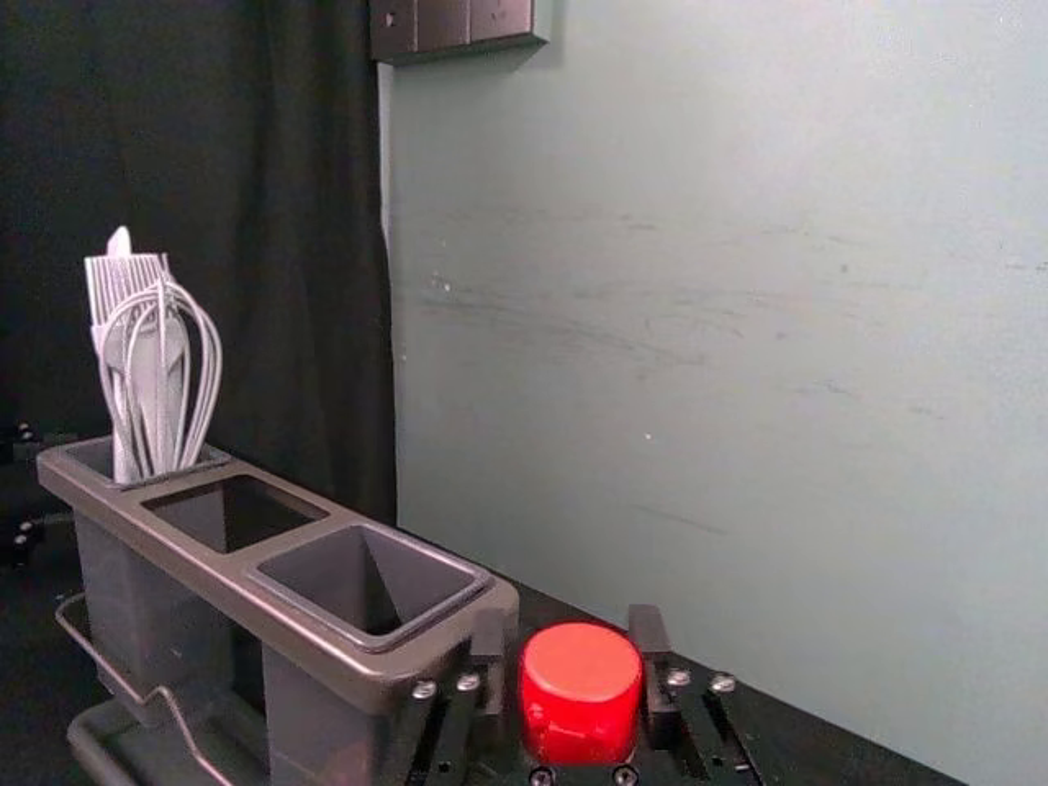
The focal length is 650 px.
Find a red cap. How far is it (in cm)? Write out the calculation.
Pixel: (580, 670)
Opposite edges: (521, 693), (639, 693)
Apparent span = 639 − 521 = 118 px
Real span ≈ 2.5 cm
Distance from the camera = focal length × real span ÷ apparent span = 650 × 2.5 ÷ 118 = 13.8 cm
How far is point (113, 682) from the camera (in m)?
0.30
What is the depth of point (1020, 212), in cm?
50.7
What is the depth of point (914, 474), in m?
0.59
